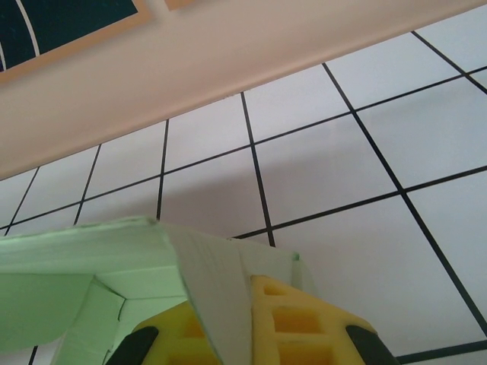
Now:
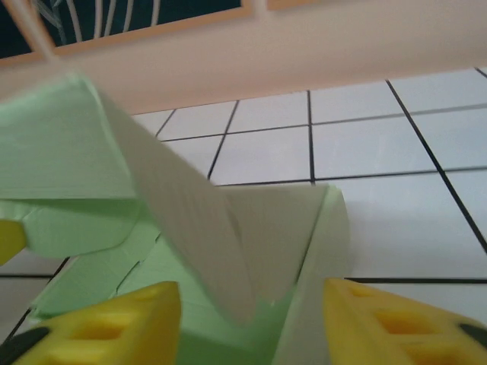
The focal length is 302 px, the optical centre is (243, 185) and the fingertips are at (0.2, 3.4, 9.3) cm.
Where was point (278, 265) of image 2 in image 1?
out of view
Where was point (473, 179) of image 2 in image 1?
[436, 199]
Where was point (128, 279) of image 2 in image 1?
out of view
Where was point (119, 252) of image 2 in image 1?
out of view
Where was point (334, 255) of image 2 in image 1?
out of view
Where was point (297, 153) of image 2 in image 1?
[245, 191]
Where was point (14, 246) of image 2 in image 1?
out of view
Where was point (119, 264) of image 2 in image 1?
out of view
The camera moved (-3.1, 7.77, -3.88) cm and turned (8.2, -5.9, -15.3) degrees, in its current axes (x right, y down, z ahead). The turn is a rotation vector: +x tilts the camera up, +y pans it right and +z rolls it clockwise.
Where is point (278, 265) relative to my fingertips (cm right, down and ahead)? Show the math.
Match in image 1: out of view, so can't triangulate
Depth ~ 13.8 cm
Right of the camera = (x - centre x) * depth / focal length = (278 - 243) * 13.8 / 302 = 1.6 cm
Down from the camera = (y - centre y) * depth / focal length = (265 - 185) * 13.8 / 302 = 3.7 cm
Offset = (right, down, depth) - fingertips = (1.6, 3.7, 13.8) - (0.2, 3.4, 9.3) = (1.4, 0.3, 4.5) cm
Between the fingers? no
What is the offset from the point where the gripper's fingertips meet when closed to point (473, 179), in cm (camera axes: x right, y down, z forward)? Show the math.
Match in image 1: (436, 199)
Lens distortion: small
Without the rotation = (436, 199) rotated by (-8.2, 5.9, 15.3) degrees = (472, 306)
Parallax in y = 306 - 179 = 127 px
Pixels from centre = 306 - 185 = 121 px
Depth = (focal length * move down - pixels from centre * move ahead) / parallax = (302 * 7.77 - 121 * (-3.88)) / 127 = (2346.54 - (-469.48)) / 127 = 2816.02 / 127 = 22.2 cm
Right of the camera ~ 17.2 cm
Down from the camera ~ -0.4 cm
Offset = (right, down, depth) - fingertips = (17.2, -0.4, 22.2) - (0.2, 3.4, 9.3) = (17.0, -3.8, 12.9) cm
Between the fingers? no
